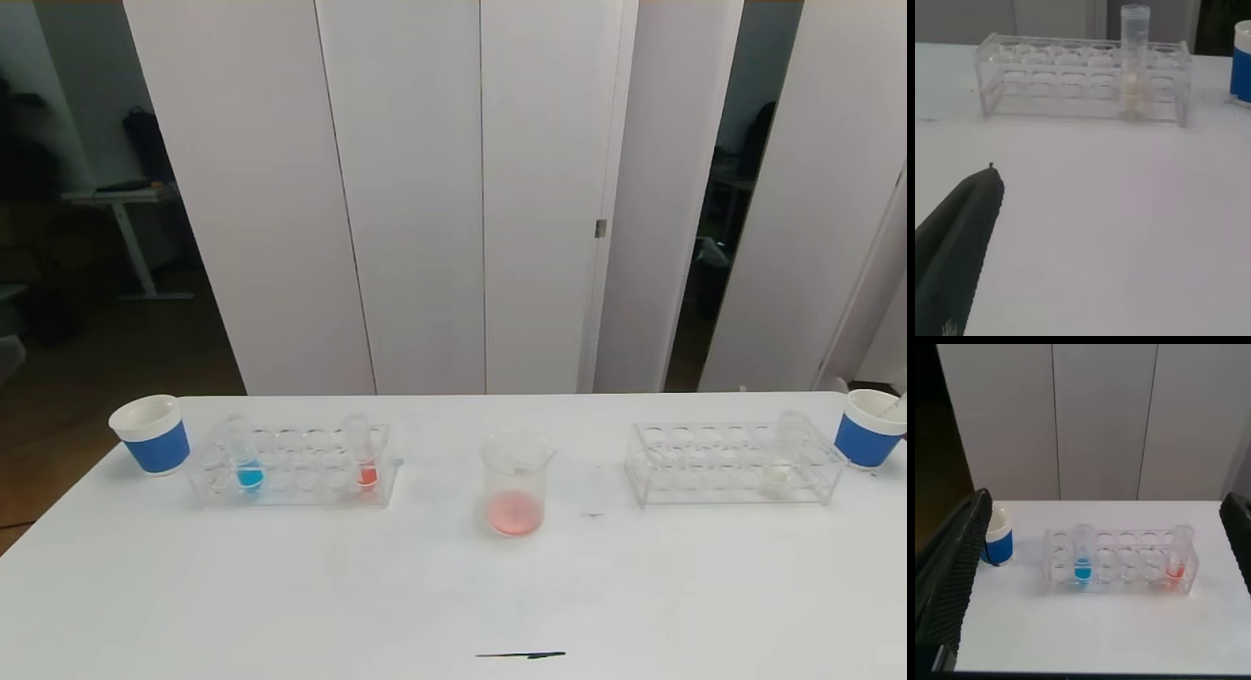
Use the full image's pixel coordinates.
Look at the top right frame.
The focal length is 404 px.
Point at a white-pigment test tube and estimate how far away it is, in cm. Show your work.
Location: (1135, 61)
Edge pixels: (1133, 119), (1135, 5)
Size in pixels = √((1135 − 1133)² + (119 − 5)²) = 114 px
Actual size ≈ 12.2 cm
Distance from the camera = focal length × actual size ÷ size in pixels = 404 × 12.2 ÷ 114 = 43.2 cm
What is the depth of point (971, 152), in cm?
41.3
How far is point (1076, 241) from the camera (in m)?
0.317
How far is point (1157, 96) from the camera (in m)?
0.482
